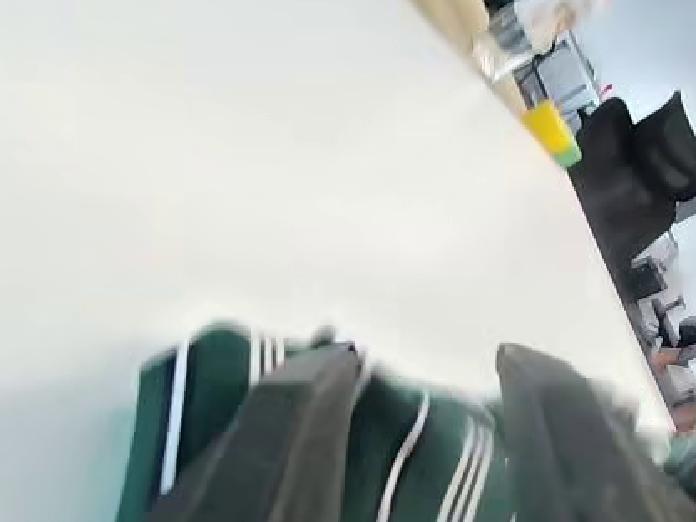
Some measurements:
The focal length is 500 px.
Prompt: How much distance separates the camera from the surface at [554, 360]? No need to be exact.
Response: 8 centimeters

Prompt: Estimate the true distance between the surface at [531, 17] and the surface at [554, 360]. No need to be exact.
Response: 60 centimeters

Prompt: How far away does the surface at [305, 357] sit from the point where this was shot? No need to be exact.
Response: 10 centimeters

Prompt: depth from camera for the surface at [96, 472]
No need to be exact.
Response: 10 centimeters

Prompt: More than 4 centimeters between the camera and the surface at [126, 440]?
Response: yep

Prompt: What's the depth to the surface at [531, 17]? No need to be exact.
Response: 58 centimeters

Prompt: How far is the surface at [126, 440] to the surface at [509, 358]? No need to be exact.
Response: 8 centimeters

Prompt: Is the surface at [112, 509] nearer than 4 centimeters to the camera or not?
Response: nope

